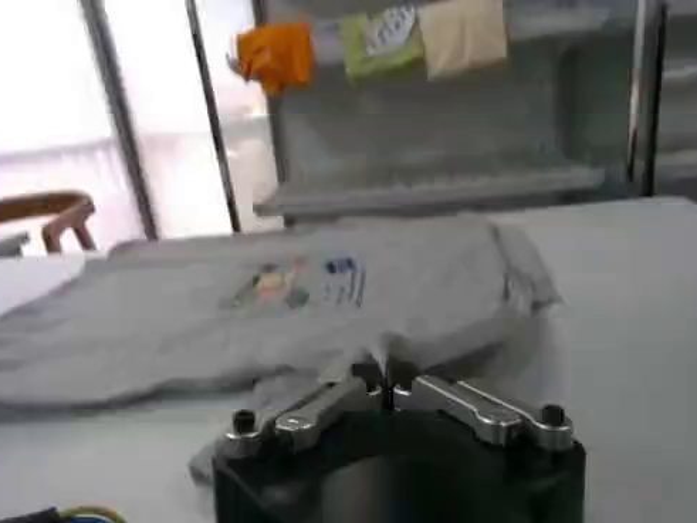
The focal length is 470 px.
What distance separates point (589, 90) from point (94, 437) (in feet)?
4.560

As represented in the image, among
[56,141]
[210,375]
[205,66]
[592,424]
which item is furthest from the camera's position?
[56,141]

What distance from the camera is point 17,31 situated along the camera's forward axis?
6.168 ft

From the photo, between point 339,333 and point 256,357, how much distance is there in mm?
68

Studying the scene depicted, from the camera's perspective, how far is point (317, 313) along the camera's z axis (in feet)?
1.392

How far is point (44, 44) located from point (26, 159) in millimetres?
482

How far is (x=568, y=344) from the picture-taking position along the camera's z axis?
0.323 meters

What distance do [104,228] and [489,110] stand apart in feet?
5.475

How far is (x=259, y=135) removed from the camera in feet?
5.257

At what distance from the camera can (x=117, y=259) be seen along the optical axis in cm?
68.4

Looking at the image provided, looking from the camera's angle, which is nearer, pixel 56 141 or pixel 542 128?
pixel 542 128

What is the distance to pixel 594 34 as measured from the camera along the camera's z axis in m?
1.097

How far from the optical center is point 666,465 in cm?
21.3

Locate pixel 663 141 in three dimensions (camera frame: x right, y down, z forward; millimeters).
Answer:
(985, -375, 1416)

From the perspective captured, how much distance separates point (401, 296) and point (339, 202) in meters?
0.824

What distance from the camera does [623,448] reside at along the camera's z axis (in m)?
0.227

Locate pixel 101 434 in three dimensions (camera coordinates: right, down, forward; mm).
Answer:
(-158, 110, 305)

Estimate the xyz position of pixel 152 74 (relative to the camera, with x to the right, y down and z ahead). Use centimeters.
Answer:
(-74.7, -71.2, 184.1)

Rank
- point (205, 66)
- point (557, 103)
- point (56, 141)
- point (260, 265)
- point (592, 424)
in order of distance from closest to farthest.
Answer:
point (592, 424)
point (260, 265)
point (205, 66)
point (557, 103)
point (56, 141)

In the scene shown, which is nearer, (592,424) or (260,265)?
(592,424)

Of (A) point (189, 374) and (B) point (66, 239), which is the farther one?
(B) point (66, 239)

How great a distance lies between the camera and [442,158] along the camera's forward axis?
4.962 feet

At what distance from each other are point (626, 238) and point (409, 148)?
1.090 meters
